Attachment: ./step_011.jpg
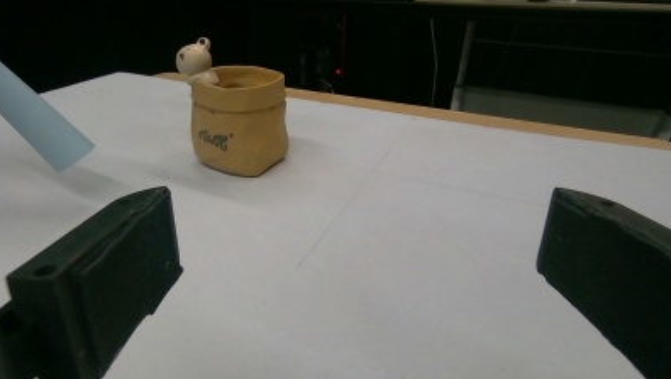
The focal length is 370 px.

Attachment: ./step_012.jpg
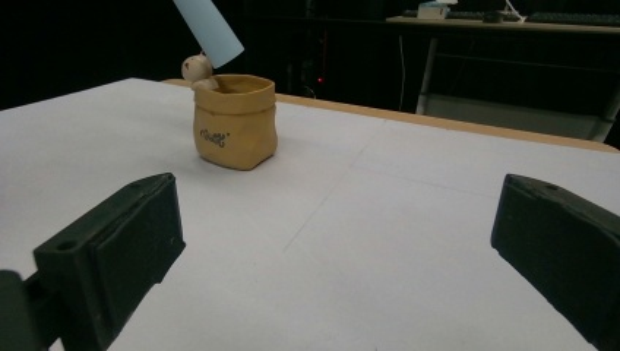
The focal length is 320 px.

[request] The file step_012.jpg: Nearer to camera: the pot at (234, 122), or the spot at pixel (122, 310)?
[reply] The spot at pixel (122, 310) is the nearer one.
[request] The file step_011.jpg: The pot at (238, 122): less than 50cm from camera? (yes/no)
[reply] Yes.
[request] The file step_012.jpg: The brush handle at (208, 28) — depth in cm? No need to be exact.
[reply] Its depth is about 25cm.
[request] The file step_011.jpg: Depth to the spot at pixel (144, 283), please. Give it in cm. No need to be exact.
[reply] 7cm or so.
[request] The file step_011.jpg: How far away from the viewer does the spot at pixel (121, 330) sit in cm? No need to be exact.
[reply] I'd say 6cm.
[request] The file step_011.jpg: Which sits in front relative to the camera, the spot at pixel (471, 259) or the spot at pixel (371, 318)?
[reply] The spot at pixel (371, 318) sits closer.
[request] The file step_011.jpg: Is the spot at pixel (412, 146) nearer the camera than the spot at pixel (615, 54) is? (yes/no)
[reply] Yes.
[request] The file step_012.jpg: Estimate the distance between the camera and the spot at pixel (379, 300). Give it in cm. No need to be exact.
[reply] Roughly 18cm.
